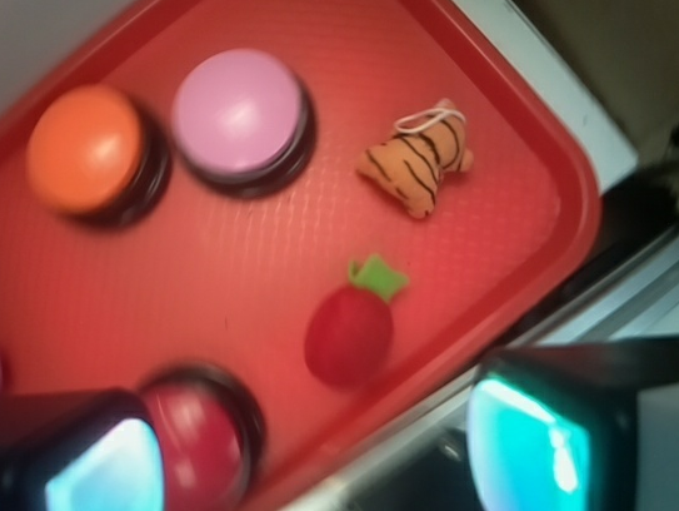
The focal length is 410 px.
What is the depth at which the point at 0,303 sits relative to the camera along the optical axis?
26.0 centimetres

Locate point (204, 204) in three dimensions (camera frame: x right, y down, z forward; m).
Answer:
(-0.088, -0.033, 0.266)

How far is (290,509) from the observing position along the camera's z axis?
236 millimetres

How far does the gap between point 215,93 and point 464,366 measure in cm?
21.6

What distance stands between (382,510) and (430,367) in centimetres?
8.5

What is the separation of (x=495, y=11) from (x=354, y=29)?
0.326 feet

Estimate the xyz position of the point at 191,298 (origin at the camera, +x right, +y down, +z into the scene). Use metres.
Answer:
(-0.094, 0.028, 0.259)

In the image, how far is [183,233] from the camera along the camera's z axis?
10.39 inches

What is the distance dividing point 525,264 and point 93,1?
1.135ft

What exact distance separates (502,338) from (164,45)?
11.72 inches

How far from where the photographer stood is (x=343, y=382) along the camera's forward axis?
0.223 m

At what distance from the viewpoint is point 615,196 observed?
0.876 feet

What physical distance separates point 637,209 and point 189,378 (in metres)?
0.299

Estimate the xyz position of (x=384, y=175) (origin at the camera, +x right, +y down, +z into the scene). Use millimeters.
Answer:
(25, -44, 232)

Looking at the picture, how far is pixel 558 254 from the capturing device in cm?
24.6

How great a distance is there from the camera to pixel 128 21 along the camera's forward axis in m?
0.273

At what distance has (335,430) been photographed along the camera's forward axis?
0.800 ft

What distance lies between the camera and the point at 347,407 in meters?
0.250
